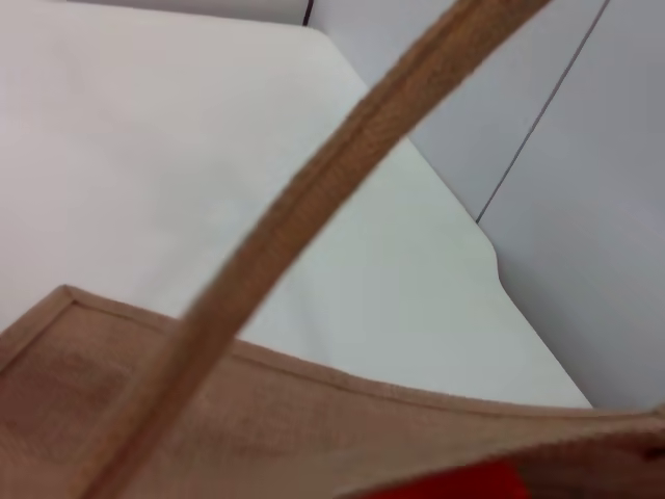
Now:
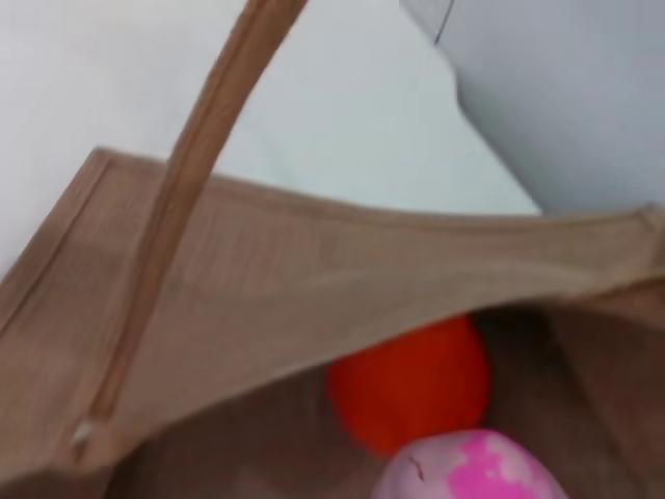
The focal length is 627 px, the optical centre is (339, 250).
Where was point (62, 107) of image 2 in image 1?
[106, 214]
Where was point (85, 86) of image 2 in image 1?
[133, 199]
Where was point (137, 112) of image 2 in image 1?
[181, 231]
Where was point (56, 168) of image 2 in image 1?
[86, 273]
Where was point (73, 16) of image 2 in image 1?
[134, 134]
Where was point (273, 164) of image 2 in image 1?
[312, 304]
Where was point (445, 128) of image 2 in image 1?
[488, 297]
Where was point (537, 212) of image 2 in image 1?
[585, 401]
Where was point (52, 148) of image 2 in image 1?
[87, 251]
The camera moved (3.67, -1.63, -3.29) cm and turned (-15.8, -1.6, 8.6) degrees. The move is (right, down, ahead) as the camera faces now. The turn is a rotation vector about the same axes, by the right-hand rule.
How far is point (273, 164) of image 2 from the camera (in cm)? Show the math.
Match in image 1: (312, 304)
Lens distortion: small
Without the rotation = (312, 304) rotated by (15.8, 1.6, -8.6) degrees = (325, 132)
Disparity in x = 325 - 273 = 52 px
Pixels from centre = 325 - 339 = -14 px
Depth = (focal length · move right - pixels from centre · move ahead) / disparity = (627 · 3.67 - (-14) · (-3.29)) / 52 = (2301.09 - 46.06) / 52 = 2255.03 / 52 = 43.4 cm
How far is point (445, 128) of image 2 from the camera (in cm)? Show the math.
Match in image 1: (488, 297)
Lens distortion: small
Without the rotation = (488, 297) rotated by (15.8, 1.6, -8.6) degrees = (503, 97)
Disparity in x = 503 - 445 = 58 px
Pixels from centre = 503 - 339 = 164 px
Depth = (focal length · move right - pixels from centre · move ahead) / disparity = (627 · 3.67 - 164 · (-3.29)) / 58 = (2301.09 - (-539.56)) / 58 = 2840.65 / 58 = 49.0 cm
